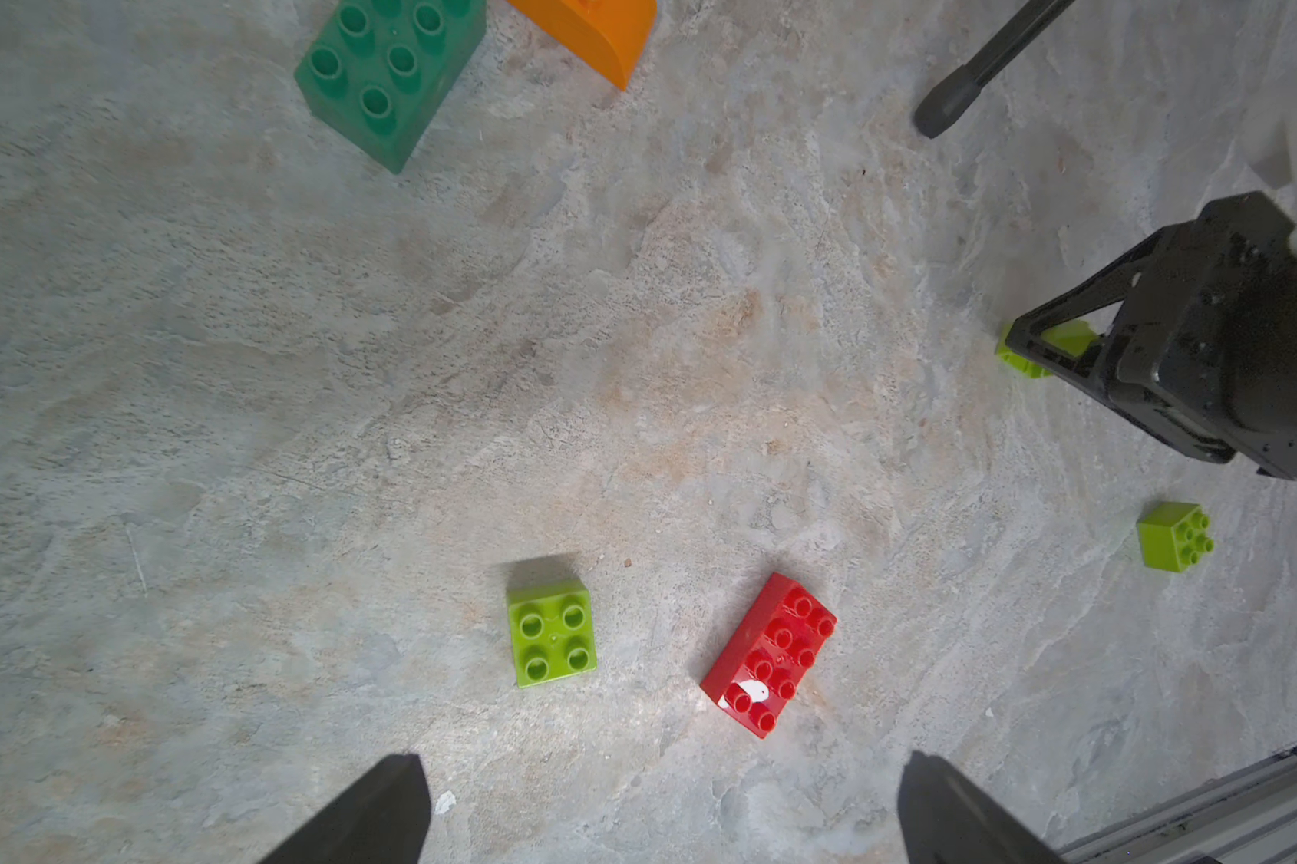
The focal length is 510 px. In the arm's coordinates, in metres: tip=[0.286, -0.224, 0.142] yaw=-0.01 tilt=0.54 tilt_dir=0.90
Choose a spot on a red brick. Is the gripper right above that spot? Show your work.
Red brick: pixel (768, 652)
Where the gripper would land: (568, 612)
Error right in the picture ~ 0.089 m
Error up in the picture ~ -0.027 m
Picture right, in the arm's axes = (cos(yaw), sin(yaw)) = (cos(-0.01), sin(-0.01)) = (1.000, -0.010)
Picture up, in the arm's axes = (-sin(yaw), cos(yaw)) = (0.010, 1.000)
Move = error right * picture right + error up * picture up = 0.089 * (1.000, -0.010) + (-0.027) * (0.010, 1.000) = (0.089, -0.028) m
Target = tip + move = (0.286, -0.224) + (0.089, -0.028) = (0.375, -0.252) m
Distance to move = sqrt(0.089**2 + (-0.028)**2) = 0.093 m
Lined up (within 0.02 m)? 0.093 >= 0.02, so no
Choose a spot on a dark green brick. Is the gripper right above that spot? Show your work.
Dark green brick: pixel (388, 69)
Where the gripper would land: (568, 612)
Error right in the picture ~ -0.056 m
Error up in the picture ~ 0.171 m
Picture right, in the arm's axes = (cos(yaw), sin(yaw)) = (cos(-0.01), sin(-0.01)) = (1.000, -0.010)
Picture up, in the arm's axes = (-sin(yaw), cos(yaw)) = (0.010, 1.000)
Move = error right * picture right + error up * picture up = -0.056 * (1.000, -0.010) + 0.171 * (0.010, 1.000) = (-0.054, 0.172) m
Target = tip + move = (0.286, -0.224) + (-0.054, 0.172) = (0.232, -0.052) m
Distance to move = sqrt((-0.054)**2 + 0.172**2) = 0.180 m
Lined up (within 0.02 m)? 0.180 >= 0.02, so no
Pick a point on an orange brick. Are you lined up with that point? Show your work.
Orange brick: pixel (588, 31)
Where the gripper would land: (568, 612)
Error right in the picture ~ 0.010 m
Error up in the picture ~ 0.201 m
Picture right, in the arm's axes = (cos(yaw), sin(yaw)) = (cos(-0.01), sin(-0.01)) = (1.000, -0.010)
Picture up, in the arm's axes = (-sin(yaw), cos(yaw)) = (0.010, 1.000)
Move = error right * picture right + error up * picture up = 0.010 * (1.000, -0.010) + 0.201 * (0.010, 1.000) = (0.012, 0.201) m
Target = tip + move = (0.286, -0.224) + (0.012, 0.201) = (0.298, -0.023) m
Distance to move = sqrt(0.012**2 + 0.201**2) = 0.201 m
Lined up (within 0.02 m)? 0.201 >= 0.02, so no
